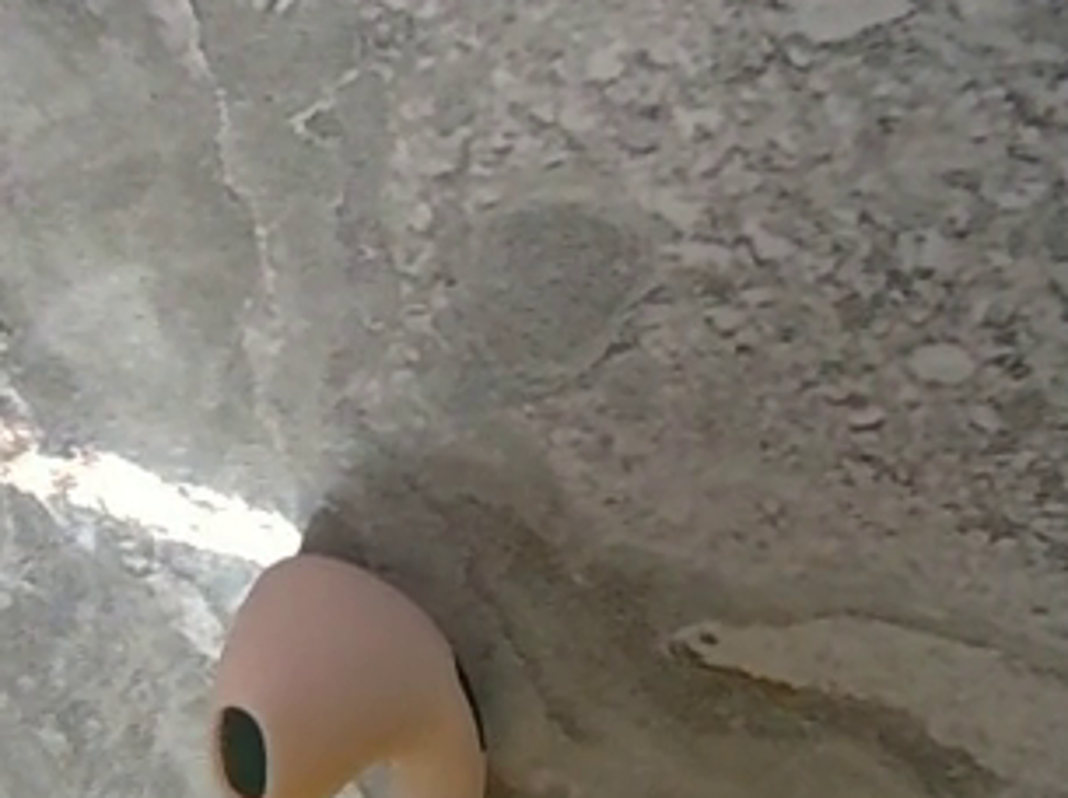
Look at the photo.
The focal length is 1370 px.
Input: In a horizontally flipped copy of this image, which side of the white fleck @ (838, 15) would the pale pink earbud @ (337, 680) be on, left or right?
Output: right
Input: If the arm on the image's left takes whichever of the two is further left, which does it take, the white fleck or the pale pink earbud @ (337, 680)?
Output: the pale pink earbud
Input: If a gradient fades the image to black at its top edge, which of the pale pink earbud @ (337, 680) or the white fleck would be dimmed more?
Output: the white fleck
